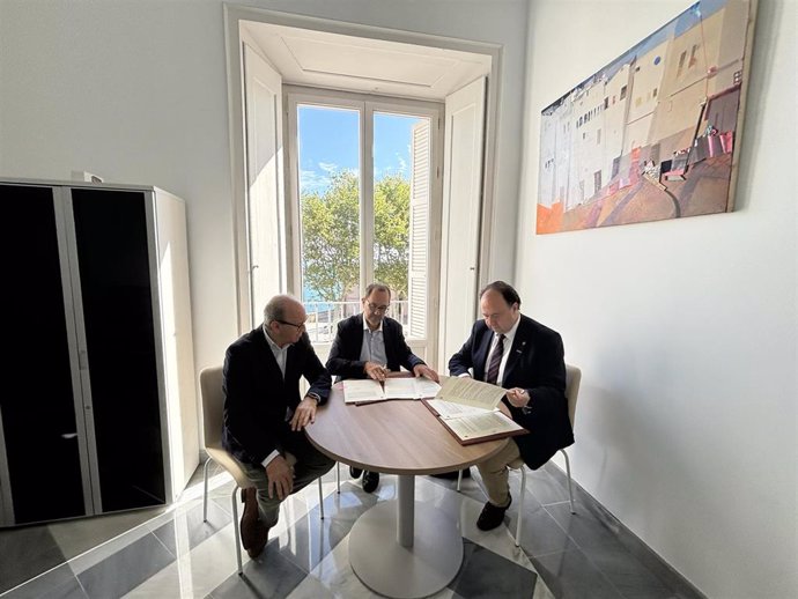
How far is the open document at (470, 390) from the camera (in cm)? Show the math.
Edge pixels: (440, 384), (502, 397)
Real span ≈ 26.5 cm
Apparent span = √((502 - 440)² + (397 - 384)²) = 63 px
Focal length ≈ 360 px
Distance = focal length × real span / apparent span = 360 × 26.5 / 63 = 151.4 cm
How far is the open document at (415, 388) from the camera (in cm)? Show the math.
Edge pixels: (383, 388), (440, 388)
Real span ≈ 27.3 cm
Apparent span = 440 - 383 = 57 px
Distance = focal length × real span / apparent span = 360 × 27.3 / 57 = 172.4 cm
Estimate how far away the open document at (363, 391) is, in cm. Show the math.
Edge pixels: (343, 392), (384, 391)
Real span ≈ 19.4 cm
Apparent span = √((384 - 343)² + (392 - 391)²) = 41 px
Distance = focal length × real span / apparent span = 360 × 19.4 / 41 = 170.3 cm
